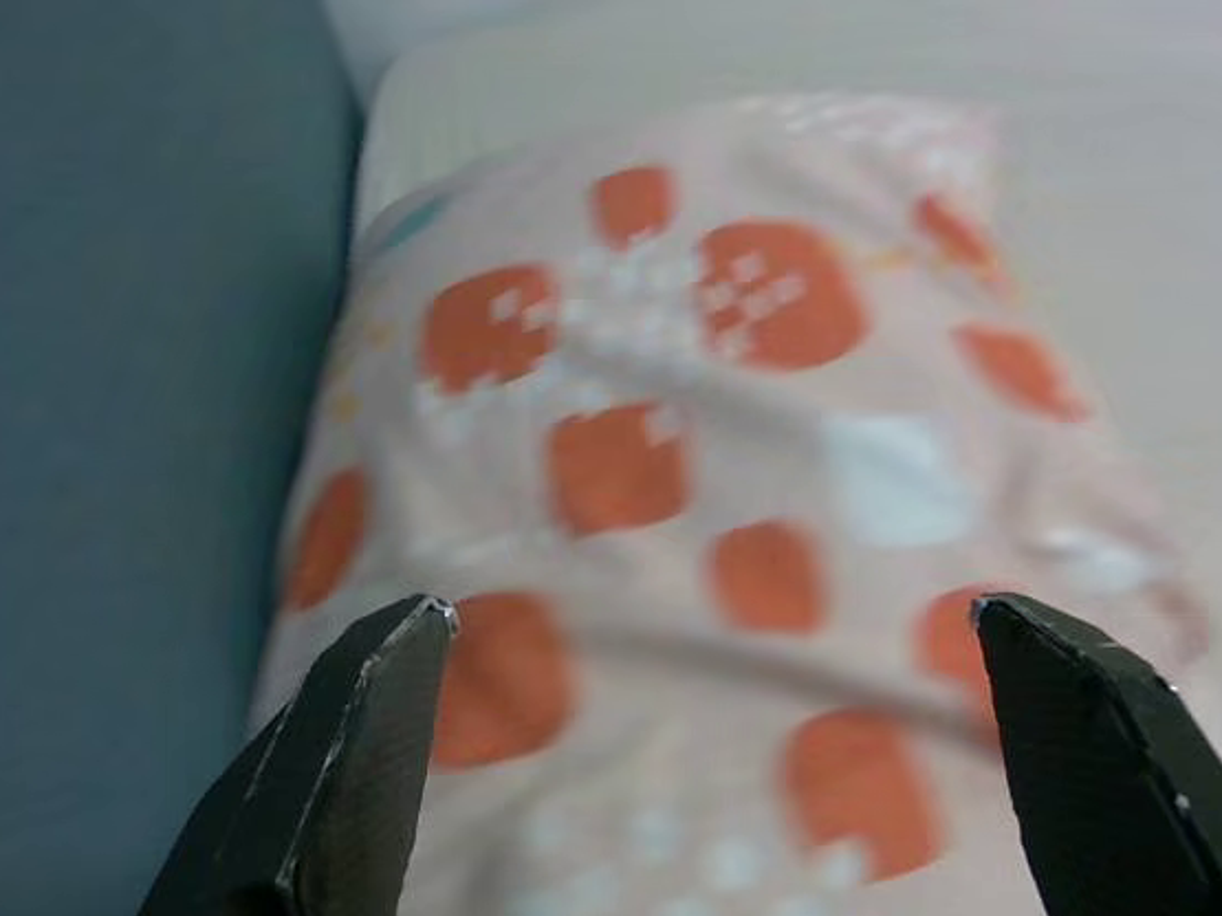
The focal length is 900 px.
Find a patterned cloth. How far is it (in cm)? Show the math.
Location: (696, 395)
Edges: (285, 575), (1176, 575)
Size in pixels = 1176 - 285 = 891 px
Actual size ~ 32.5 cm
Distance from the camera = focal length * actual size / size in pixels = 900 * 32.5 / 891 = 32.8 cm
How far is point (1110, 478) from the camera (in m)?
0.320
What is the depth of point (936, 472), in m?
0.303
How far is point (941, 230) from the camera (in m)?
0.381
